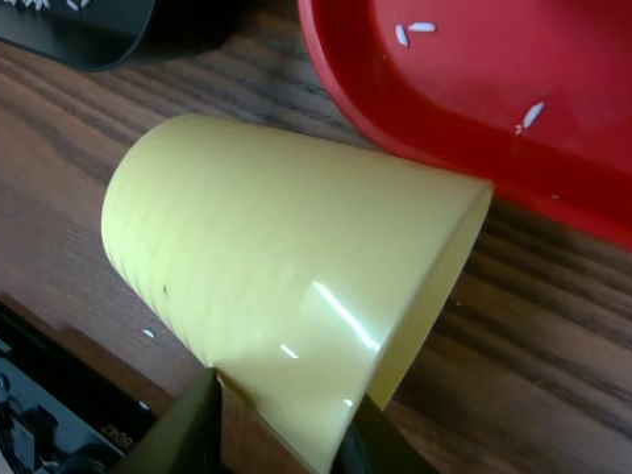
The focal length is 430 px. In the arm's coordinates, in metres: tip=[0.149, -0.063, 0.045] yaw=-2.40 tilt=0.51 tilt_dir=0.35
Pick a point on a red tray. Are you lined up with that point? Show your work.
Red tray: pixel (598, 58)
Going straight down, the gripper lands at: (274, 389)
Offset right in the image ≈ 0.056 m
Offset up in the image ≈ 0.073 m
Image right, in the arm's axes = (cos(yaw), sin(yaw)) = (cos(-2.40), sin(-2.40)) = (-0.737, -0.675)
Image up, in the arm's axes = (-sin(yaw), cos(yaw)) = (0.675, -0.737)
Move = offset right * image right + offset up * image up = 0.056 * (-0.737, -0.675) + 0.073 * (0.675, -0.737) = (0.008, -0.092) m
Target = tip + move = (0.149, -0.063) + (0.008, -0.092) = (0.157, -0.155) m
Length of the move = sqrt(0.008^2 + (-0.092)^2) = 0.092 m
Lined up (within 0.02 m)? 0.092 >= 0.02, so no
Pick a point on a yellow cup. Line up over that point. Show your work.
Yellow cup: pixel (287, 237)
Going straight down, the gripper lands at: (274, 389)
Offset right in the image ≈ 0.004 m
Offset up in the image ≈ 0.037 m
Image right, in the arm's axes = (cos(yaw), sin(yaw)) = (cos(-2.40), sin(-2.40)) = (-0.737, -0.675)
Image up, in the arm's axes = (-sin(yaw), cos(yaw)) = (0.675, -0.737)
Move = offset right * image right + offset up * image up = 0.004 * (-0.737, -0.675) + 0.037 * (0.675, -0.737) = (0.022, -0.030) m
Target = tip + move = (0.149, -0.063) + (0.022, -0.030) = (0.171, -0.093) m
Length of the move = sqrt(0.022^2 + (-0.030)^2) = 0.037 m
Lined up before the move (within 0.02 m)? 0.037 >= 0.02, so no
